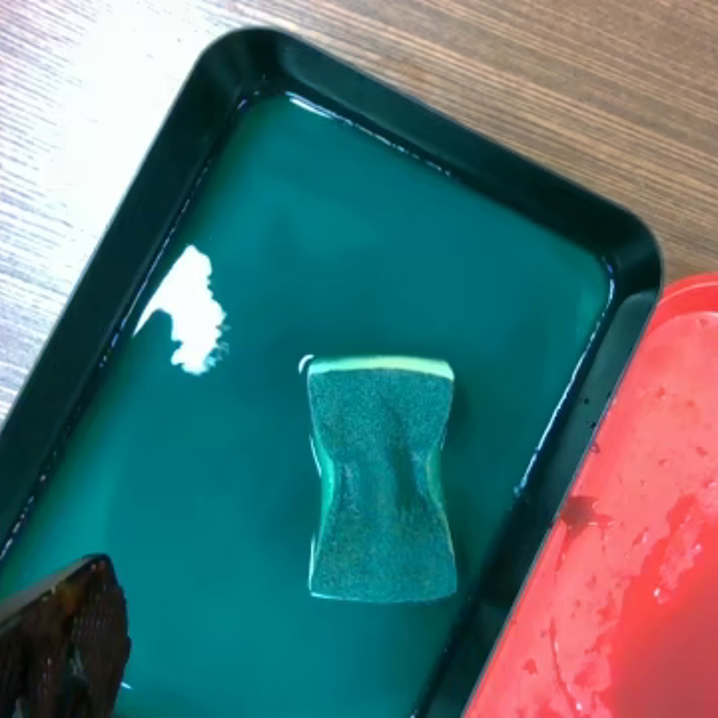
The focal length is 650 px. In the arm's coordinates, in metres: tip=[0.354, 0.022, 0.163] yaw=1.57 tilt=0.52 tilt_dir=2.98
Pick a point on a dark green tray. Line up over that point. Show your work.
Dark green tray: at (336, 230)
Going straight down, the gripper lands at: (412, 474)
Error right in the picture ≈ -0.031 m
Error up in the picture ≈ 0.097 m
Picture right, in the arm's axes = (cos(yaw), sin(yaw)) = (cos(1.57), sin(1.57)) = (0.001, 1.000)
Picture up, in the arm's axes = (-sin(yaw), cos(yaw)) = (-1.000, 0.001)
Move = error right × picture right + error up × picture up = -0.031 × (0.001, 1.000) + 0.097 × (-1.000, 0.001) = (-0.097, -0.031) m
New position = tip + move = (0.354, 0.022) + (-0.097, -0.031) = (0.257, -0.009) m
Length of the move = √((-0.097)² + (-0.031)²) = 0.102 m
Lined up before the move (within 0.02 m)? 0.102 ≥ 0.02, so no
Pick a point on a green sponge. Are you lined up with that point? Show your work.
Green sponge: at (379, 397)
Going straight down, the gripper lands at: (412, 474)
Error right in the picture ≈ -0.012 m
Error up in the picture ≈ 0.029 m
Picture right, in the arm's axes = (cos(yaw), sin(yaw)) = (cos(1.57), sin(1.57)) = (0.001, 1.000)
Picture up, in the arm's axes = (-sin(yaw), cos(yaw)) = (-1.000, 0.001)
Move = error right × picture right + error up × picture up = -0.012 × (0.001, 1.000) + 0.029 × (-1.000, 0.001) = (-0.029, -0.012) m
New position = tip + move = (0.354, 0.022) + (-0.029, -0.012) = (0.325, 0.010) m
Length of the move = √((-0.029)² + (-0.012)²) = 0.031 m
Lined up (within 0.02 m)? 0.031 ≥ 0.02, so no
